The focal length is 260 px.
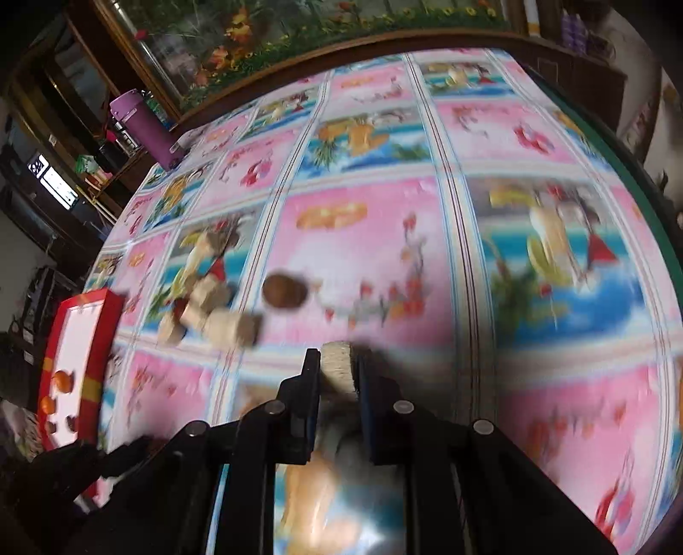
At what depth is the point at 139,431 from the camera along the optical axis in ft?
0.481

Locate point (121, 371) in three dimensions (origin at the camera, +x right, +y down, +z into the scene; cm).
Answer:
(-21.8, 8.3, 18.8)

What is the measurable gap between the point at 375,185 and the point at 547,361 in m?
0.164

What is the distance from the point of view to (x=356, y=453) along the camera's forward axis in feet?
0.347

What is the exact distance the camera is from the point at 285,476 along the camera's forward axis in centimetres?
10.8

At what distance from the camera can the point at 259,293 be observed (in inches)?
6.75

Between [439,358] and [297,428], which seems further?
[439,358]

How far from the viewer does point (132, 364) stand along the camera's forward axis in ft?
0.609

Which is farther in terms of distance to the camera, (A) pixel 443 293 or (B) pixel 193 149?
(B) pixel 193 149

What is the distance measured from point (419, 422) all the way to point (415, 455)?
0.014 m

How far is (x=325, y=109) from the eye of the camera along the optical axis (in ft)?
0.974

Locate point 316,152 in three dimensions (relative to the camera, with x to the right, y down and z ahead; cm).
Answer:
(-2.2, -13.6, 23.8)

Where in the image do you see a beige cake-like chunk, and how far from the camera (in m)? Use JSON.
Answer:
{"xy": [337, 369], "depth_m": 0.104}

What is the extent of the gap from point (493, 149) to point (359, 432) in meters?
0.227

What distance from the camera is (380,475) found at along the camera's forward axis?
0.097 metres

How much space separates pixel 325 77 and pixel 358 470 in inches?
20.49

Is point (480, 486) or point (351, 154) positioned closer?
point (480, 486)

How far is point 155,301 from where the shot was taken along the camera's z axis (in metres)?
0.214
